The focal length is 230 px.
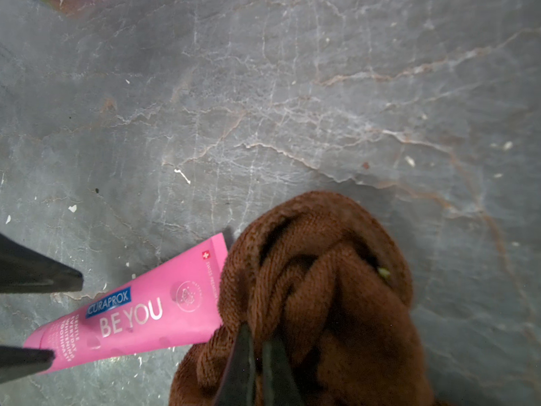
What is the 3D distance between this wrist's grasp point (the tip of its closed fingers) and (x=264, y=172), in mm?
68

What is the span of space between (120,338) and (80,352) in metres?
0.03

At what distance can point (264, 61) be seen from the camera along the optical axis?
0.396ft

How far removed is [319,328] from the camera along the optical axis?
0.261 feet

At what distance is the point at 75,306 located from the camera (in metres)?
0.16

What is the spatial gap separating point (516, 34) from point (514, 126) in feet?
0.10

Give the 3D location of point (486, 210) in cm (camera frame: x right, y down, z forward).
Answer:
(7.4, 0.2, 8.3)

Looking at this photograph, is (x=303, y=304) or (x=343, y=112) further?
(x=343, y=112)

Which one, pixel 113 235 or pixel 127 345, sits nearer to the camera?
pixel 127 345

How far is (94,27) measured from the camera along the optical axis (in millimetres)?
187

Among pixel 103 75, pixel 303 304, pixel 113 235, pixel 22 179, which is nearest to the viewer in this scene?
pixel 303 304

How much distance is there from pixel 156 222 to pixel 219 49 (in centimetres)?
10.6

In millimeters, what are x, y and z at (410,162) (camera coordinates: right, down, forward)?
(54, -15, 92)

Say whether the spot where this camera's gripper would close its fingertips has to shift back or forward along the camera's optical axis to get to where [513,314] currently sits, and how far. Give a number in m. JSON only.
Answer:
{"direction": "back", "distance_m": 0.017}

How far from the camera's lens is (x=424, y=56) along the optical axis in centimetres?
9.4

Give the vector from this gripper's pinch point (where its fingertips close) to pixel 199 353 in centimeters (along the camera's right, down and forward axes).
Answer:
(-2.8, 1.5, 0.9)

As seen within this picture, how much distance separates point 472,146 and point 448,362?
71 millimetres

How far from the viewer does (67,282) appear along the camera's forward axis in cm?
11.9

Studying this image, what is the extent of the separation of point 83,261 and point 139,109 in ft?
0.38

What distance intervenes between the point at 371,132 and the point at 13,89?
1.239 feet

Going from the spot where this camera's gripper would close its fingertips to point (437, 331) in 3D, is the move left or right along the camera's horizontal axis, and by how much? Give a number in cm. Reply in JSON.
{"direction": "right", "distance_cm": 6.4}

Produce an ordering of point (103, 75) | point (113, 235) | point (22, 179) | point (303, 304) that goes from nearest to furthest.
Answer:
point (303, 304)
point (113, 235)
point (103, 75)
point (22, 179)

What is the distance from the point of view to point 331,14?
109 mm

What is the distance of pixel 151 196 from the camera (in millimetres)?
144

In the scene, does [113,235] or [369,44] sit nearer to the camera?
[369,44]

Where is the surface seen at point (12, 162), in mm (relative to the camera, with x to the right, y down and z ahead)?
(-277, -40, 226)

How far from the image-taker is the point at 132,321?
114mm
